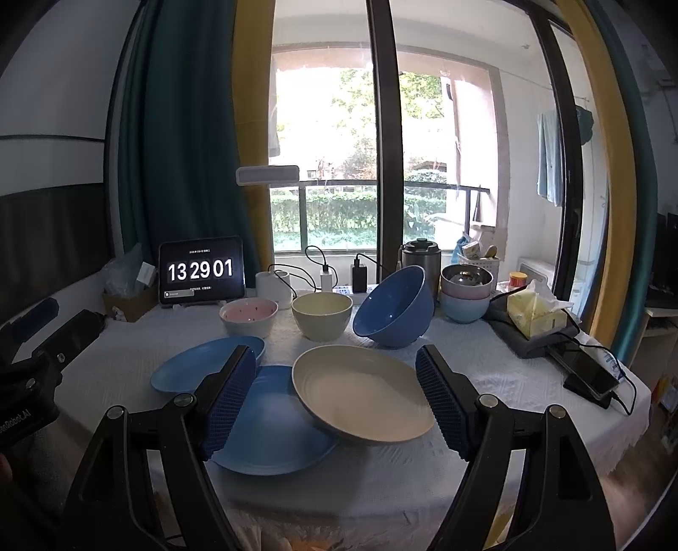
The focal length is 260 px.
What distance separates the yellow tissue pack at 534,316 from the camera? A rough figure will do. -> 14 in.
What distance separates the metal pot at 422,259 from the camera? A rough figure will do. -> 20 in.
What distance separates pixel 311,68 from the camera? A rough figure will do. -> 52 in.
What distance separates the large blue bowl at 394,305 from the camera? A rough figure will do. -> 20 in.
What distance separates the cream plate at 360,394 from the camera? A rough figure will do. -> 13 in.
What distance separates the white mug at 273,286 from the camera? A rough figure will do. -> 25 in.
